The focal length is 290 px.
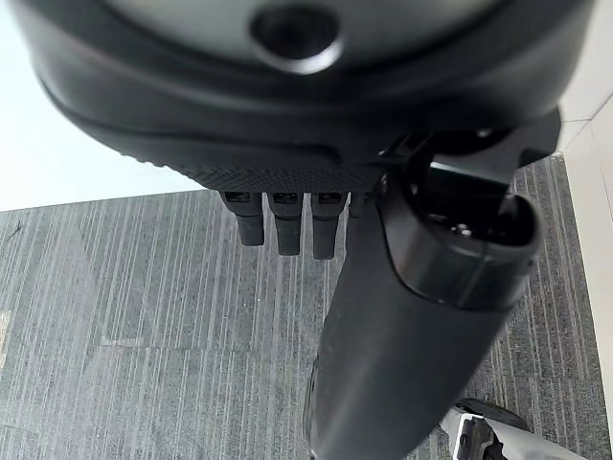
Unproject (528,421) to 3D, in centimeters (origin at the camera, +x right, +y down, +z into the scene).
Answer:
(33.8, 29.2, 47.1)

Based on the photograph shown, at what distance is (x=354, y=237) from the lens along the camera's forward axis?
7.3 cm

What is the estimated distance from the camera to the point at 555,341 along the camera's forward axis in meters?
0.49

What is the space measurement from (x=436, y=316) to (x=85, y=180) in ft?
2.75

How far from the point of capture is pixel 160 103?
50mm

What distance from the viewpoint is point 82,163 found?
60.4 centimetres

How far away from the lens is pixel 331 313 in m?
0.09

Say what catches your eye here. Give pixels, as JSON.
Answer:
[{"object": "floor", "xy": [145, 334]}]

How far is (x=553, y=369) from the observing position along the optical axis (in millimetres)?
480

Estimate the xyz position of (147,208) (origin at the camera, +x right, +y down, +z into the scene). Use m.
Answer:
(-0.407, -0.078, 0.684)

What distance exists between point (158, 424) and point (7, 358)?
0.42 m

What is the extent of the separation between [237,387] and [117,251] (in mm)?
416

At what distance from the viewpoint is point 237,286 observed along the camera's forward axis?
23.83 inches

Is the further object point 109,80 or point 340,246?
point 340,246

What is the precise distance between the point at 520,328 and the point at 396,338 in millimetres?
562

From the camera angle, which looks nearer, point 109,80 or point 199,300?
point 109,80

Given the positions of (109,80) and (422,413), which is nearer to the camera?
(109,80)

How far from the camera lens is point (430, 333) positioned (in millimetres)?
60
